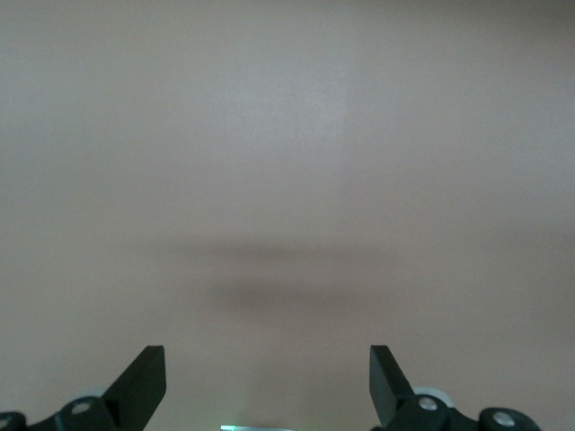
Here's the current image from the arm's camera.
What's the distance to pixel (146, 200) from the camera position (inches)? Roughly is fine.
about 24 in

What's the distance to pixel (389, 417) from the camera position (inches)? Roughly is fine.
about 5 in

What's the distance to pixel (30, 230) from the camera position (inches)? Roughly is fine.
about 24 in

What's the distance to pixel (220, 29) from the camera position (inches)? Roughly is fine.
about 23 in

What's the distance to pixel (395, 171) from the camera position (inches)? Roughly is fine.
about 24 in

